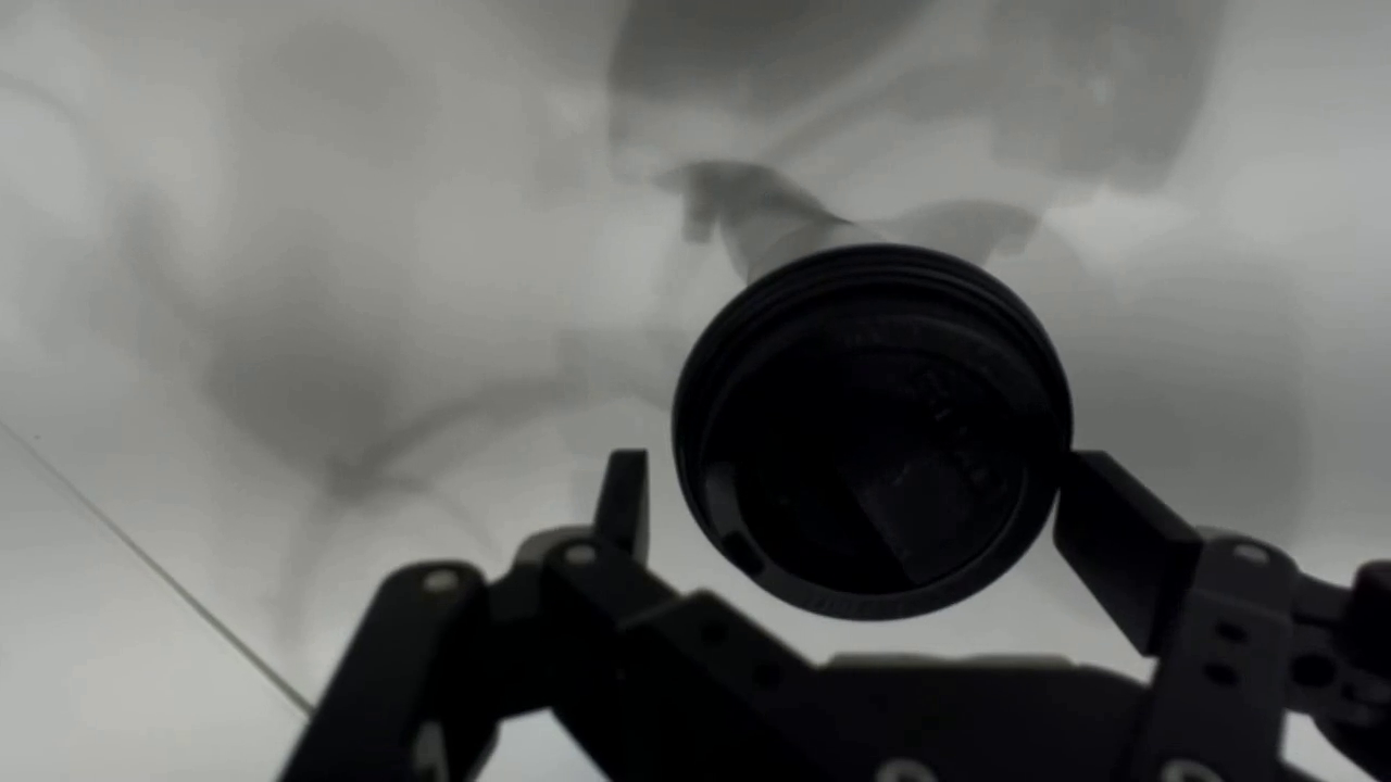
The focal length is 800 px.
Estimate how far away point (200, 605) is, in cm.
30.5
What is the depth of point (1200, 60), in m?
0.210
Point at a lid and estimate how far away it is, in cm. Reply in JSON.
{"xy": [869, 424], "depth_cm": 15.2}
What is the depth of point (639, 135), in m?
0.225
